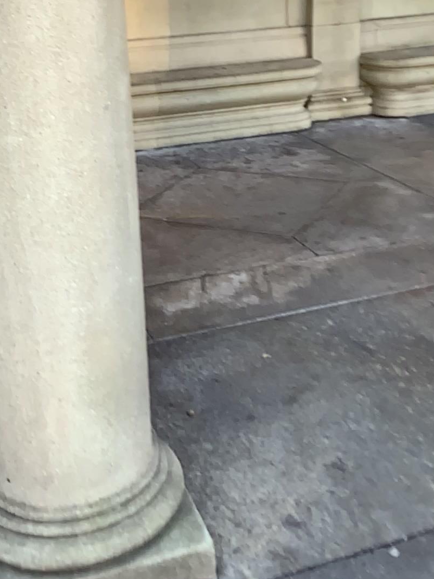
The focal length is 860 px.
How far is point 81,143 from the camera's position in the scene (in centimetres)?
178

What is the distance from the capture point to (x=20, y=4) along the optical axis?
5.33 feet

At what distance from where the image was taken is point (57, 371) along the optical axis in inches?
76.6

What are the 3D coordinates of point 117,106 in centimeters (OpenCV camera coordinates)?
(-22, -40, 184)

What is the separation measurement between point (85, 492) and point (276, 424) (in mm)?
888

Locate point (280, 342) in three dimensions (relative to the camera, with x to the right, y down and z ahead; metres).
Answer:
(0.24, 0.20, 3.33)

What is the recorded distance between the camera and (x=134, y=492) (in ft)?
7.09

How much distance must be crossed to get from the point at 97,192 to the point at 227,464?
112 cm

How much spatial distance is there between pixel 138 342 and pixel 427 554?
0.94 metres

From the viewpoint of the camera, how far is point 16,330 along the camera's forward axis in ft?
6.31

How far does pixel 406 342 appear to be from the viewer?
3.29 m

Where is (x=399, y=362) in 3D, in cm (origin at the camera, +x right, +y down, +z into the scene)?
(66, 26, 316)

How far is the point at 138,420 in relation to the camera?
83.9 inches

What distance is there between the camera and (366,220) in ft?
14.7

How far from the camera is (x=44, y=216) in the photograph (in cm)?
180
